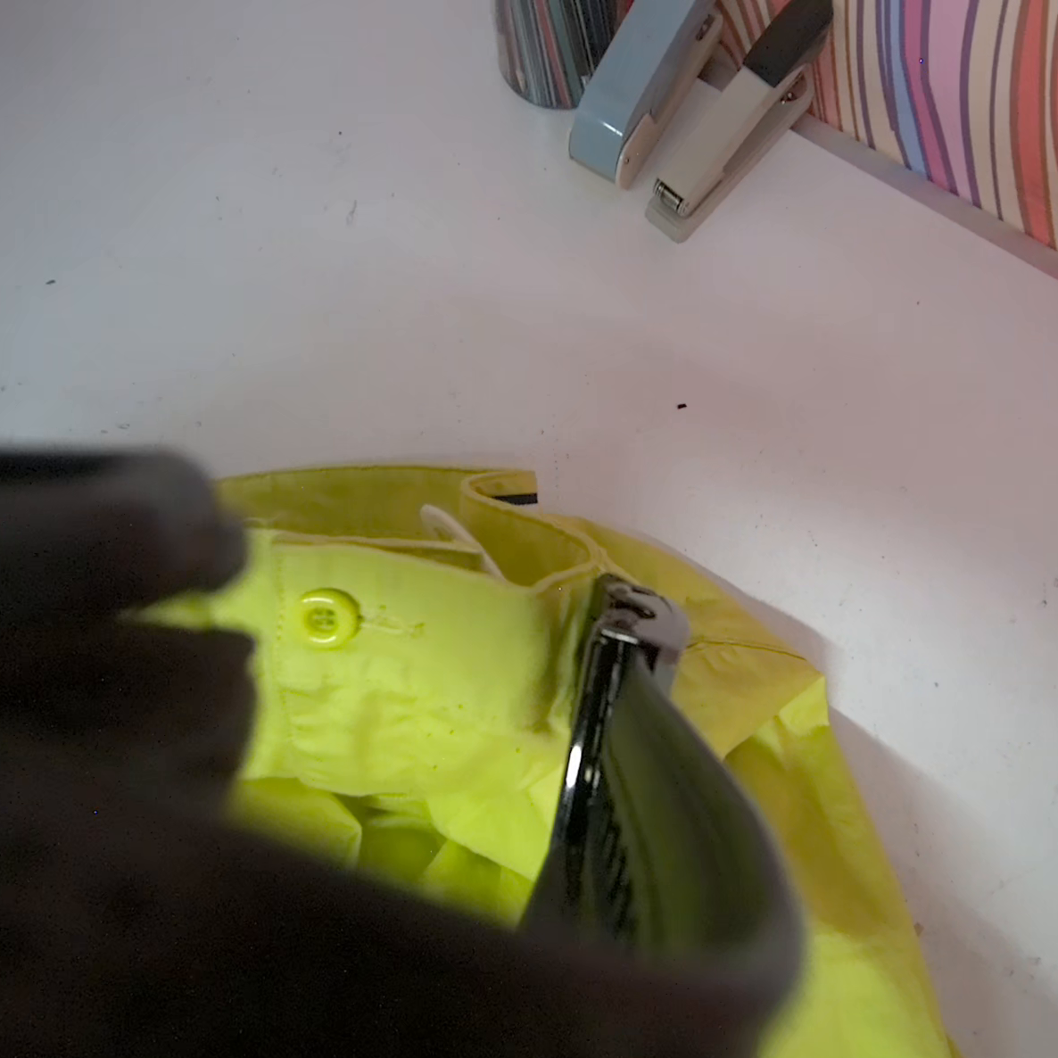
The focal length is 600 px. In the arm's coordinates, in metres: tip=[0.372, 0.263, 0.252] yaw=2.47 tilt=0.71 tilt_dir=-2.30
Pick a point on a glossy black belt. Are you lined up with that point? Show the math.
Glossy black belt: at (639, 787)
Going straight down, the gripper lands at: (594, 746)
Offset right in the picture ≈ 0.001 m
Offset up in the picture ≈ 0.016 m (measured in the arm's xy plane; from this camera angle, the point appears below the landing spot)
Picture right, in the arm's axes = (cos(yaw), sin(yaw)) = (cos(2.47), sin(2.47)) = (-0.783, 0.622)
Picture up, in the arm's axes = (-sin(yaw), cos(yaw)) = (-0.622, -0.783)
Move = offset right × picture right + offset up × picture up = 0.001 × (-0.783, 0.622) + 0.016 × (-0.622, -0.783) = (-0.011, -0.012) m
Goal = tip + move = (0.372, 0.263) + (-0.011, -0.012) = (0.361, 0.251) m
Distance to move = √((-0.011)² + (-0.012)²) = 0.016 m
Lined up (within 0.02 m)? 0.016 < 0.02, so yes
